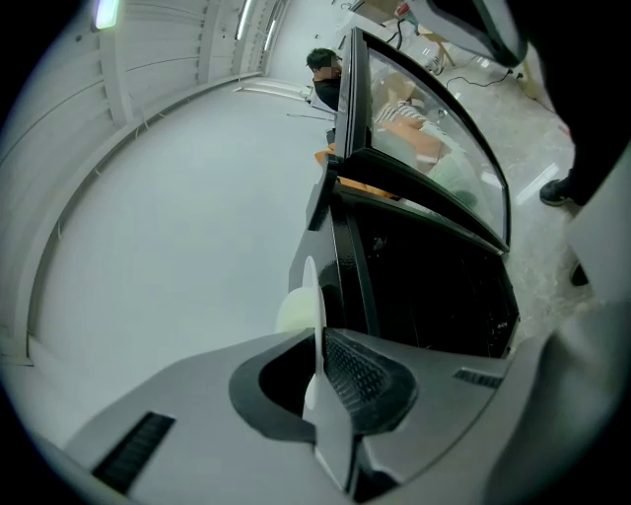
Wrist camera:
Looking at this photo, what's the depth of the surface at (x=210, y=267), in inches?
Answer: Depth: 22.6 inches.
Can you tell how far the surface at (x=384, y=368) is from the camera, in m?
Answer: Estimated at 0.050 meters.
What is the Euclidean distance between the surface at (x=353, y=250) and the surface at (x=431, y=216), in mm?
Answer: Around 234 millimeters.
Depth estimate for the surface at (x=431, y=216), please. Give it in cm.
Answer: About 25.6 centimeters.
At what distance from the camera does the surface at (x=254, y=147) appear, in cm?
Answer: It's 105.1 centimeters away.
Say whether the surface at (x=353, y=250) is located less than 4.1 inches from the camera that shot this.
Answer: No
